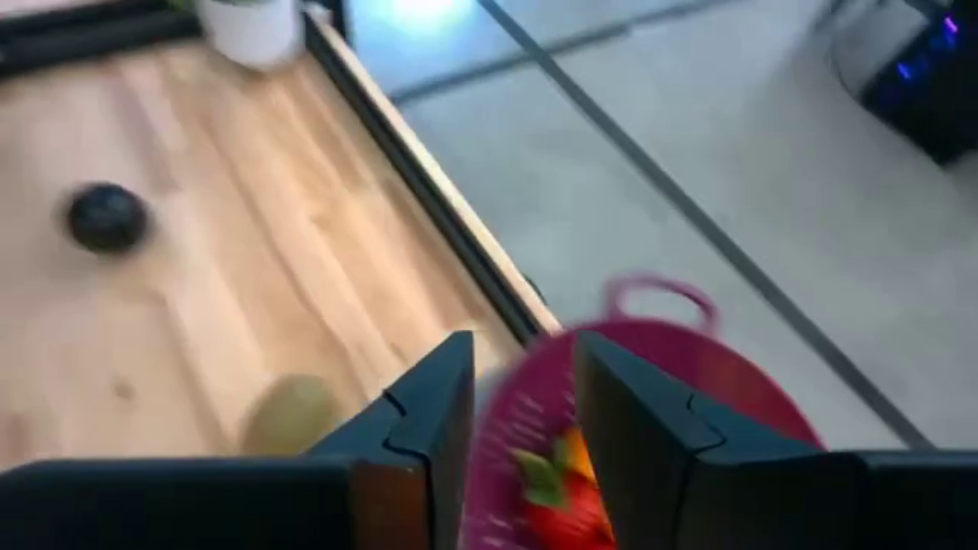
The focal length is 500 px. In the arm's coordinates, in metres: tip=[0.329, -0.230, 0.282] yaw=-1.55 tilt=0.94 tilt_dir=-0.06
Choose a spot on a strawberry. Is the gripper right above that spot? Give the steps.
Strawberry: pixel (546, 477)
Where the gripper would land: (486, 460)
Error right in the image ≈ 0.027 m
Error up in the image ≈ -0.003 m
Image right, in the arm's axes = (cos(yaw), sin(yaw)) = (cos(-1.55), sin(-1.55)) = (0.021, -1.000)
Image up, in the arm's axes = (-sin(yaw), cos(yaw)) = (1.000, 0.021)
Move = error right × image right + error up × image up = 0.027 × (0.021, -1.000) + (-0.003) × (1.000, 0.021) = (-0.002, -0.027) m
New position = tip + move = (0.329, -0.230) + (-0.002, -0.027) = (0.327, -0.257) m
Distance to move = √((-0.002)² + (-0.027)²) = 0.027 m
Lined up (within 0.02 m)? 0.027 ≥ 0.02, so no
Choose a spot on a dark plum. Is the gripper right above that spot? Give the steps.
Dark plum: pixel (106, 217)
Where the gripper would land: (486, 460)
Error right in the image ≈ -0.284 m
Error up in the image ≈ 0.200 m
Image right, in the arm's axes = (cos(yaw), sin(yaw)) = (cos(-1.55), sin(-1.55)) = (0.021, -1.000)
Image up, in the arm's axes = (-sin(yaw), cos(yaw)) = (1.000, 0.021)
Move = error right × image right + error up × image up = -0.284 × (0.021, -1.000) + 0.200 × (1.000, 0.021) = (0.194, 0.288) m
New position = tip + move = (0.329, -0.230) + (0.194, 0.288) = (0.523, 0.058) m
Distance to move = √(0.194² + 0.288²) = 0.347 m
Lined up (within 0.02 m)? 0.347 ≥ 0.02, so no
